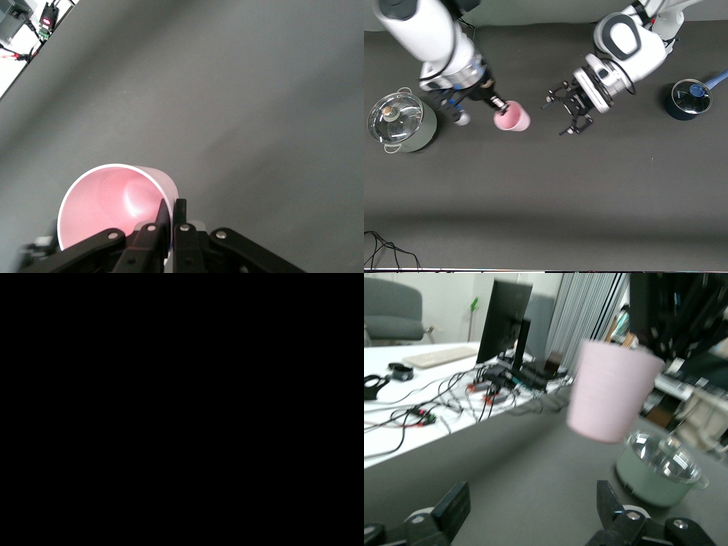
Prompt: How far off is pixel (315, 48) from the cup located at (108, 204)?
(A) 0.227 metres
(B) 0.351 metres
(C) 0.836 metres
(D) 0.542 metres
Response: D

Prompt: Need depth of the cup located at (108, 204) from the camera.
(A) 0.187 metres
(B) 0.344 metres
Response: A

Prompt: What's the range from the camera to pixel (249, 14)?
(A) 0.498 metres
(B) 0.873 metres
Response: A

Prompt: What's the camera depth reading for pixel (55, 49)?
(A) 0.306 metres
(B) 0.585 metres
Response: B

